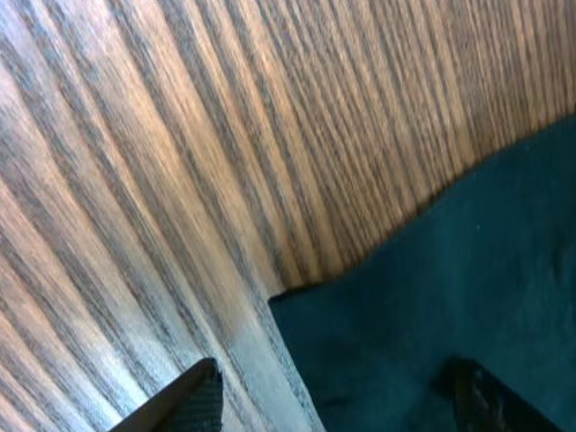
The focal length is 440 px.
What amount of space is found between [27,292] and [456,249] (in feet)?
0.306

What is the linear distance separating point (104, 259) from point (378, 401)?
7.6cm

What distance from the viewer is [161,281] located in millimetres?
97

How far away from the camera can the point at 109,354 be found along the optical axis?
0.336 feet

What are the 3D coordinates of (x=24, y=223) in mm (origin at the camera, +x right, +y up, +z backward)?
(-49, -1, -89)

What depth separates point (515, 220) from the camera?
102 mm

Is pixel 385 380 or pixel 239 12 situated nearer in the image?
pixel 239 12

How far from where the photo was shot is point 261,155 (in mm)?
90

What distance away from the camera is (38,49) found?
0.257 ft

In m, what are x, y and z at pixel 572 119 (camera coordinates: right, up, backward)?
(0.066, 0.023, -0.094)

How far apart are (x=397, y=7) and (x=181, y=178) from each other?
0.053 meters

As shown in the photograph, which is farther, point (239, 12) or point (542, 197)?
point (542, 197)

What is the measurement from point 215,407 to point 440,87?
0.082 metres

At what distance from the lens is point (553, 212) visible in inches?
4.01

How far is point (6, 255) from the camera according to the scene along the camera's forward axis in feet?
0.298

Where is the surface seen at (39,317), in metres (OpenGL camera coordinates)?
(-0.051, -0.021, -0.097)

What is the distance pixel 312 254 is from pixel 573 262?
2.75 inches

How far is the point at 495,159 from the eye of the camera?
0.316ft

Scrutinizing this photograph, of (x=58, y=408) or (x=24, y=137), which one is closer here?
(x=24, y=137)

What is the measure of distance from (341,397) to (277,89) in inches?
3.11

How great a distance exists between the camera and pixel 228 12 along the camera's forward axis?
0.080 m
